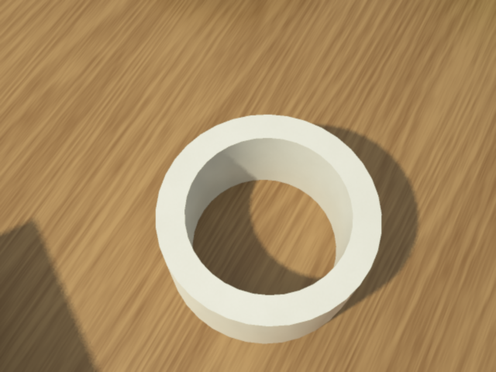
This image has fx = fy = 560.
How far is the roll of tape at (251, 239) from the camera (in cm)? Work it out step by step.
Real span ≈ 10.6 cm
Opposite edges: (194, 312), (335, 136)
Span in the image = √((335 - 194)² + (312 - 136)²) = 226 px
Distance = focal length · real span / span in the image = 560 · 10.6 / 226 = 26.3 cm
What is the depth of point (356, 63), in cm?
34.5
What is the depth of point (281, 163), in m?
0.29
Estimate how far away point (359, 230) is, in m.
0.25
